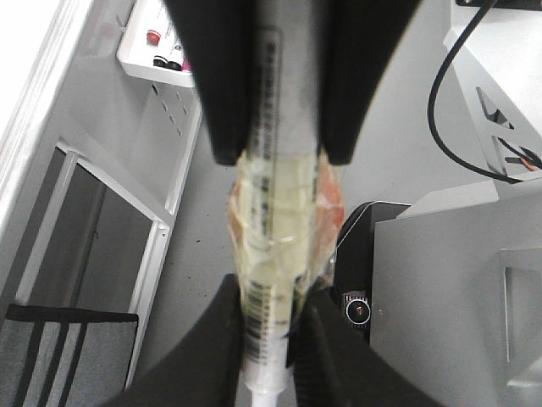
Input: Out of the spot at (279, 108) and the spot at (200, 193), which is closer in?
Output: the spot at (279, 108)
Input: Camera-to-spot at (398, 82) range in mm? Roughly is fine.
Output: around 1203 millimetres
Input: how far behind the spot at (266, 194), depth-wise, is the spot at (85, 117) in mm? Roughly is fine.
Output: around 300 millimetres
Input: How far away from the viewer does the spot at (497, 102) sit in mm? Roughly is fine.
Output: around 422 millimetres
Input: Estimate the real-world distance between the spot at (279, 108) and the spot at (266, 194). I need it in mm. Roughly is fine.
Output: around 18 millimetres
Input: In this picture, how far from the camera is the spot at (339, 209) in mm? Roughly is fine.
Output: around 96 millimetres
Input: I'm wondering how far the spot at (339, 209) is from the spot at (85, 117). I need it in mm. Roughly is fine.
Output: around 346 millimetres
